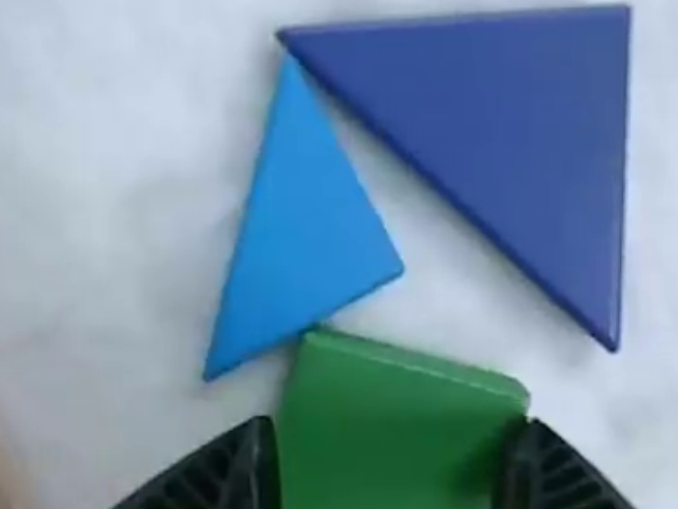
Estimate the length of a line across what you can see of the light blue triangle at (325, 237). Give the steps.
Actual size ~ 2.3 cm
Edge pixels: (243, 217), (398, 256)
Size in the image = sqrt((398 - 243)**2 + (256 - 217)**2) = 160 px
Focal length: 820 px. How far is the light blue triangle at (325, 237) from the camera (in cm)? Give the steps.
Distance from the camera = focal length * actual size / size in the image = 820 * 2.3 / 160 = 11.8 cm
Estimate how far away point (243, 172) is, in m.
0.124
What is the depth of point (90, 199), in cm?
12.7
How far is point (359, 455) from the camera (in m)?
0.126
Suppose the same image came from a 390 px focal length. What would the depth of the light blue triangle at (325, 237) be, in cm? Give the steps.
Distance from the camera = focal length * actual size / size in the image = 390 * 2.3 / 160 = 5.6 cm
